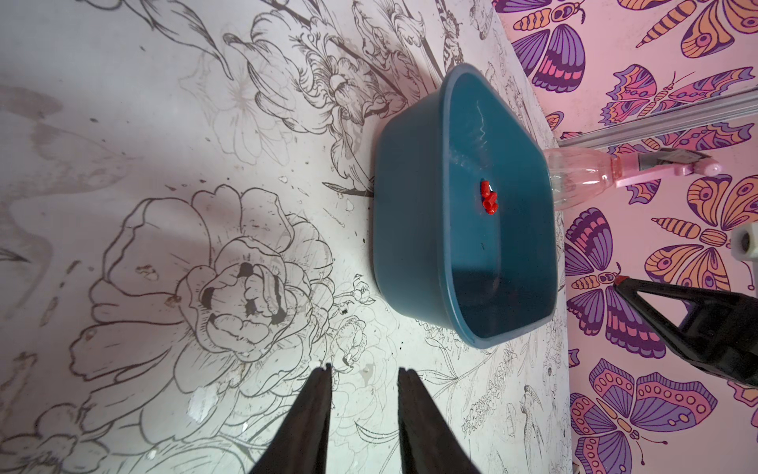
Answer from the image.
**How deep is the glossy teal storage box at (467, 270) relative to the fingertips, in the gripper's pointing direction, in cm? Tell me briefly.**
Approx. 15.8cm.

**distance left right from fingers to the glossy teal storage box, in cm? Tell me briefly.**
Should be 10.1cm to the right.

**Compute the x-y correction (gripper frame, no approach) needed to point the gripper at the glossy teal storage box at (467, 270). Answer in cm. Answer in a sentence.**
It's 10.1cm to the right and 6.3cm down in the gripper's frame.

